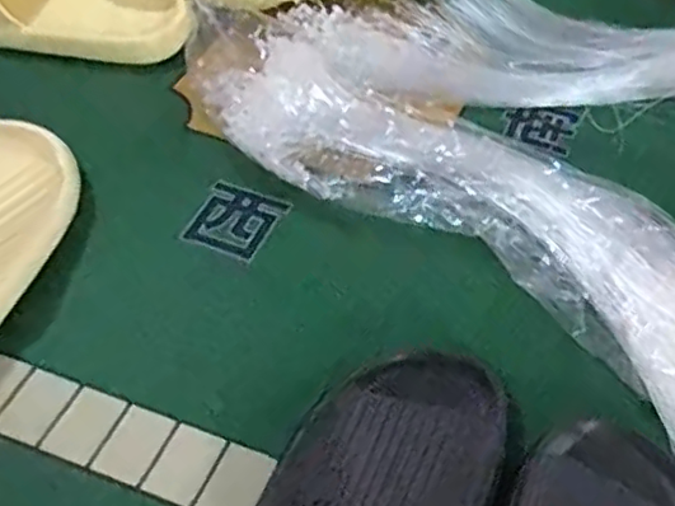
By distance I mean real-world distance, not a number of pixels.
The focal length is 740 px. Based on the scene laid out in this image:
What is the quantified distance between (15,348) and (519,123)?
0.38 metres

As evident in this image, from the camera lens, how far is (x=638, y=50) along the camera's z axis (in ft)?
1.98

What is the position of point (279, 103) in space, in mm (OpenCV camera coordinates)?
(-38, -102, 512)

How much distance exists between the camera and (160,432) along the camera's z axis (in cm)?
43.2

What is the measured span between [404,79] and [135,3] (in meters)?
0.30

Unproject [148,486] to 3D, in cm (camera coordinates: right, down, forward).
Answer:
(-9.8, 12.4, 41.7)

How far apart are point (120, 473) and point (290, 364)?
119 millimetres

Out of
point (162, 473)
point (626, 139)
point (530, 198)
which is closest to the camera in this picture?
point (162, 473)

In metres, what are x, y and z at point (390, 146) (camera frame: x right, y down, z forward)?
(0.038, -0.075, 0.520)

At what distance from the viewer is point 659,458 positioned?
15.05 inches

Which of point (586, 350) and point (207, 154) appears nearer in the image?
point (586, 350)

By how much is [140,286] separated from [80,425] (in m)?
0.10

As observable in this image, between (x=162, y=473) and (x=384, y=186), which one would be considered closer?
(x=162, y=473)

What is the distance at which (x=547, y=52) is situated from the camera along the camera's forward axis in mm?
625

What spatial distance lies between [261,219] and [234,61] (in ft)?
0.35

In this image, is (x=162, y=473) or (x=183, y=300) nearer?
(x=162, y=473)

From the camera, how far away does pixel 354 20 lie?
61.6 cm

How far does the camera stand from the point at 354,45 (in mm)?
605

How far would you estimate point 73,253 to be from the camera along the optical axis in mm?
513

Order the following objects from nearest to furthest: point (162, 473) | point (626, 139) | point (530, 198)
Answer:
point (162, 473) → point (530, 198) → point (626, 139)

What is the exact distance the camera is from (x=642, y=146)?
0.55 meters

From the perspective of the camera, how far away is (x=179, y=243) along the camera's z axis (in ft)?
1.72

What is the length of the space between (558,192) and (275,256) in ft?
0.64
